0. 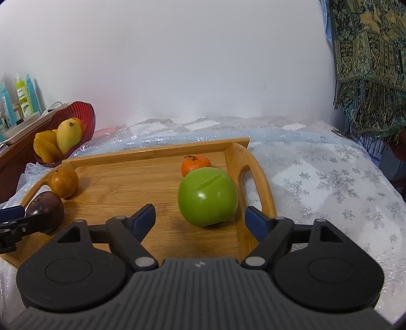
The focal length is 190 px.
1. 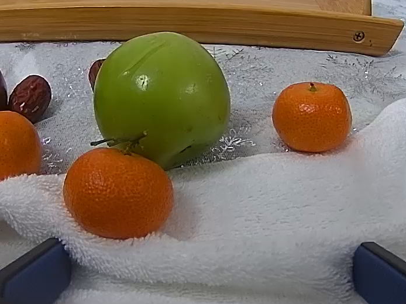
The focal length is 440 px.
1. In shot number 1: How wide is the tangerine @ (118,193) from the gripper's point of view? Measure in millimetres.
39 millimeters
